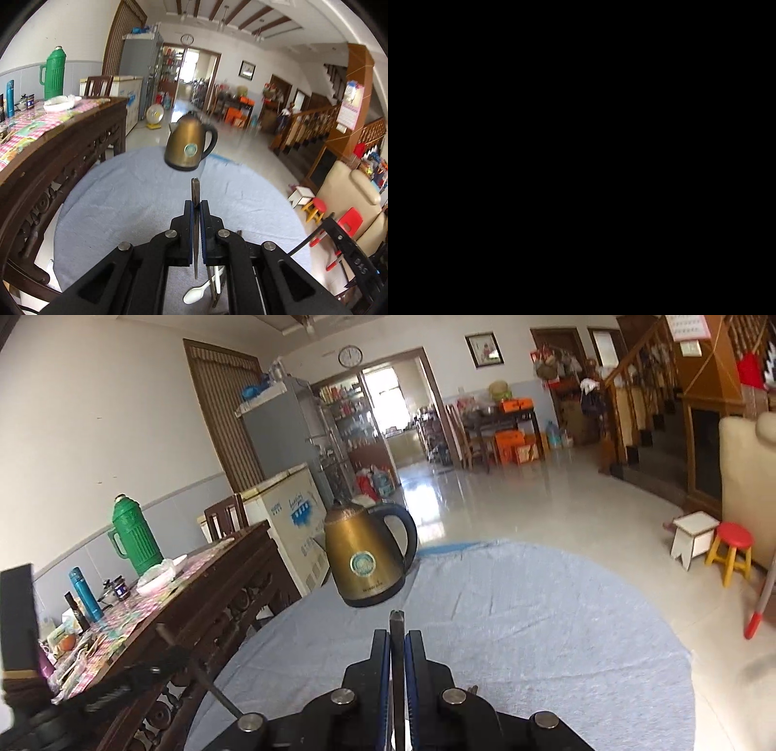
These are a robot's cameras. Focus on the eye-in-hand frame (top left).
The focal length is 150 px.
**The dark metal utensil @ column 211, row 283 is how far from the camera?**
269 mm

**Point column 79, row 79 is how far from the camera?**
1190 mm

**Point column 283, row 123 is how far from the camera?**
2705 mm

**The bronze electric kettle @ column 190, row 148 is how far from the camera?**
573 mm

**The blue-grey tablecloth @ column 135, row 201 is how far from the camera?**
432 mm

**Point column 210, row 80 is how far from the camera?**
3972 mm

